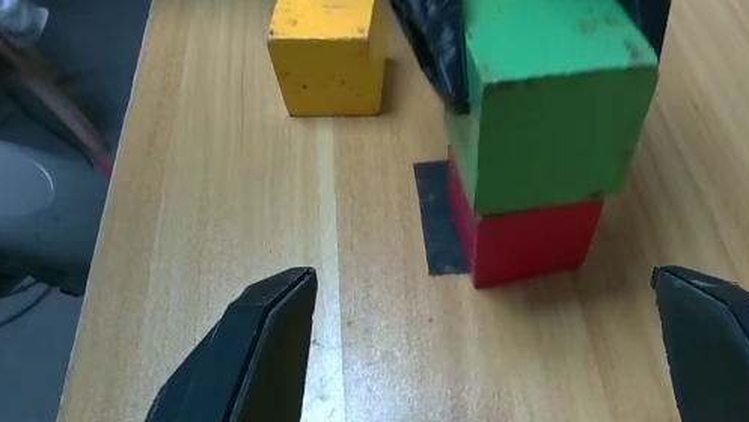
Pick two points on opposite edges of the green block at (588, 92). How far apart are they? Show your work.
Actual span ≈ 4.1 cm
Opposite edges: (470, 100), (654, 88)
Apparent span = sqrt((654 - 470)^2 + (100 - 88)^2) = 184 px
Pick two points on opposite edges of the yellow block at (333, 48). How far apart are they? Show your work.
Actual span ≈ 4.8 cm
Opposite edges: (269, 48), (385, 48)
Apparent span = 385 - 269 = 116 px
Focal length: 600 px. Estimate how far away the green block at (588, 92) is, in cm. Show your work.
Distance = focal length * actual span / apparent span = 600 * 4.1 / 184 = 13.4 cm
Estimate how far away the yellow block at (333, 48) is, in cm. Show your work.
Distance = focal length * actual span / apparent span = 600 * 4.8 / 116 = 24.8 cm
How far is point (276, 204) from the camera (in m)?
0.229
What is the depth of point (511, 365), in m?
0.189
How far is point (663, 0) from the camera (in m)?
0.140
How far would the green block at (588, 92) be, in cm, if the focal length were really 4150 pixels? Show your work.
Distance = focal length * actual span / apparent span = 4150 * 4.1 / 184 = 92.5 cm
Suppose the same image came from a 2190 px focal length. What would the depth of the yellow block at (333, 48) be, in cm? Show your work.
Distance = focal length * actual span / apparent span = 2190 * 4.8 / 116 = 90.6 cm
